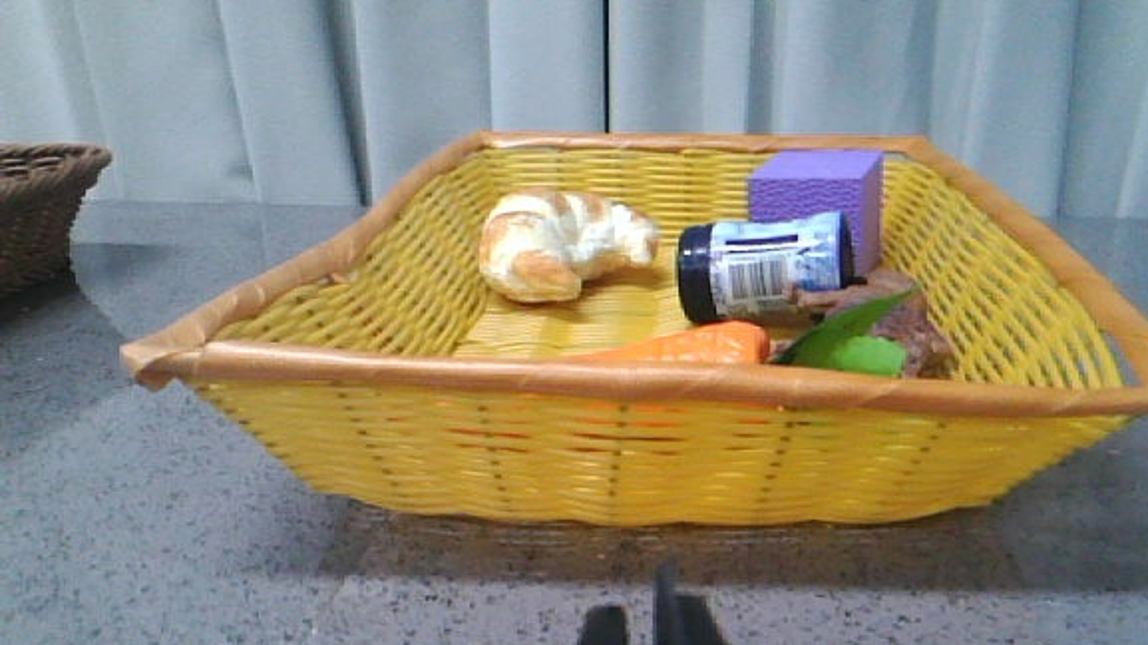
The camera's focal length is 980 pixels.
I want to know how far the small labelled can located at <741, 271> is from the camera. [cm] It's about 45.3 centimetres away.
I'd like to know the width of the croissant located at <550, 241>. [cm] Just about 9.3 centimetres.
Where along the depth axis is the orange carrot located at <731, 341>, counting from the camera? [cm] 33.4 centimetres or so.
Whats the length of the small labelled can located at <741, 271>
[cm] Probably 8.0 centimetres.
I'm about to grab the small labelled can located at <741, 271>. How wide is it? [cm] That'd be about 4.3 centimetres.
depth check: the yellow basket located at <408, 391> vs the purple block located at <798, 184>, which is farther I think the purple block.
